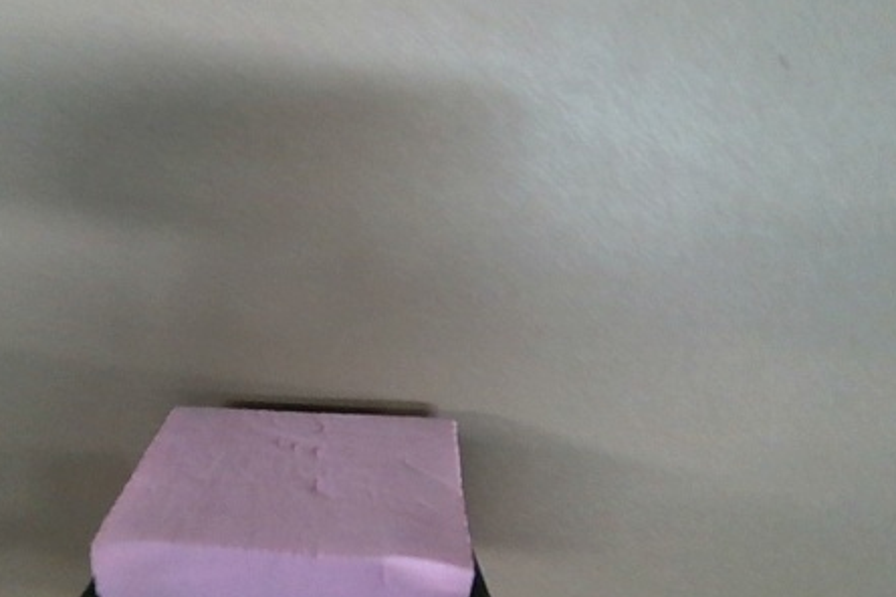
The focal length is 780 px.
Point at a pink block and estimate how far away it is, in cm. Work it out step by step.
Pixel: (281, 555)
Edge pixels: (95, 583), (469, 583)
Size in pixels = 469 - 95 = 374 px
Physical size ≈ 5.9 cm
Depth = focal length · physical size / size in pixels = 780 · 5.9 / 374 = 12.3 cm
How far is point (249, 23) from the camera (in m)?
0.17
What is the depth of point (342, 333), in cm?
18.1
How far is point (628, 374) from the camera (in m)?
0.18
